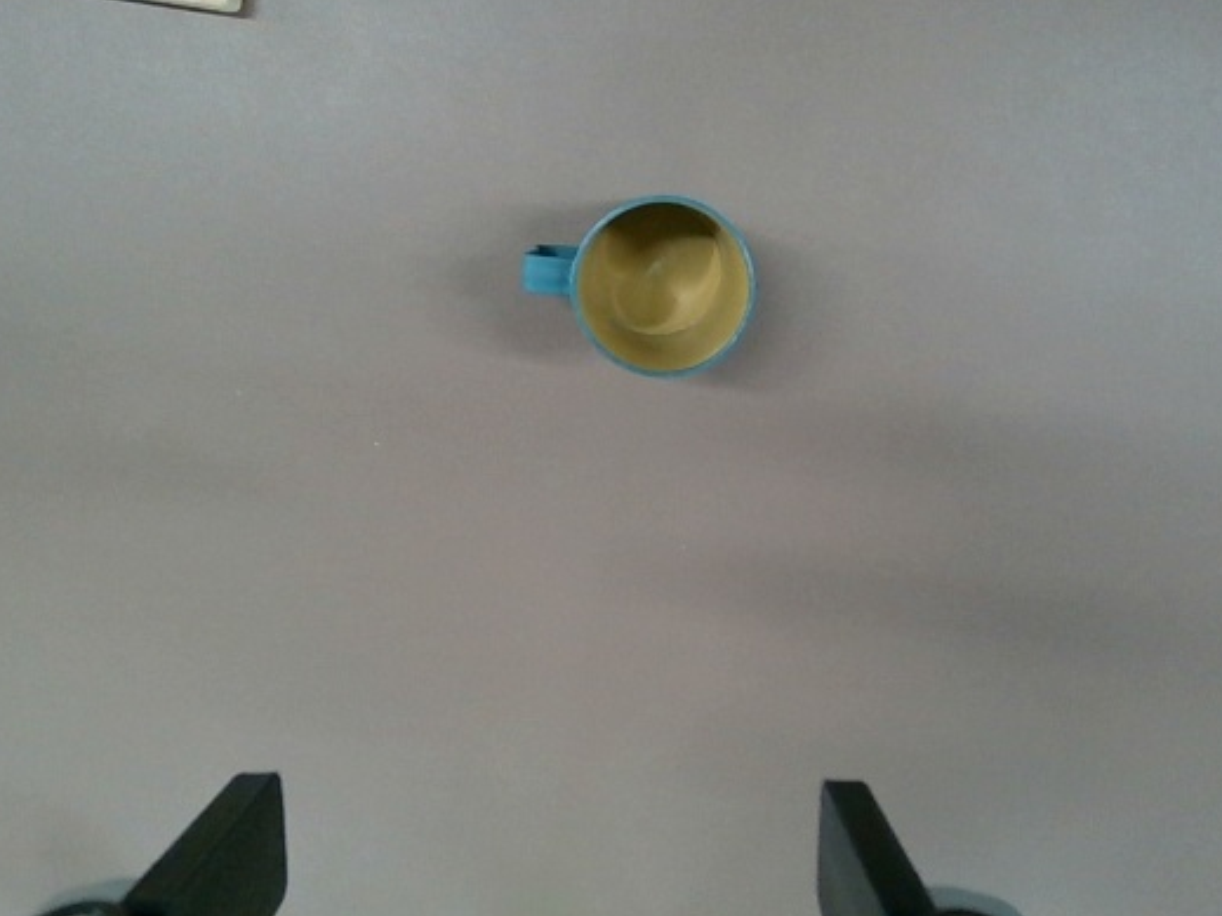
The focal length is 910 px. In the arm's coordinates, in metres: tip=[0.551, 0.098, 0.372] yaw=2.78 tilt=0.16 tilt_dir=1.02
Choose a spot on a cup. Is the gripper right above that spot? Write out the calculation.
Cup: pixel (658, 281)
Going straight down, the gripper lands at: (615, 393)
Offset right in the picture ≈ 0.024 m
Offset up in the picture ≈ 0.064 m
Picture right, in the arm's axes = (cos(yaw), sin(yaw)) = (cos(2.78), sin(2.78)) = (-0.935, 0.354)
Picture up, in the arm's axes = (-sin(yaw), cos(yaw)) = (-0.354, -0.935)
Move = offset right × picture right + offset up × picture up = 0.024 × (-0.935, 0.354) + 0.064 × (-0.354, -0.935) = (-0.045, -0.051) m
Goal = tip + move = (0.551, 0.098) + (-0.045, -0.051) = (0.506, 0.047) m
Distance to move = √((-0.045)² + (-0.051)²) = 0.068 m
Lined up (within 0.02 m)? 0.068 ≥ 0.02, so no
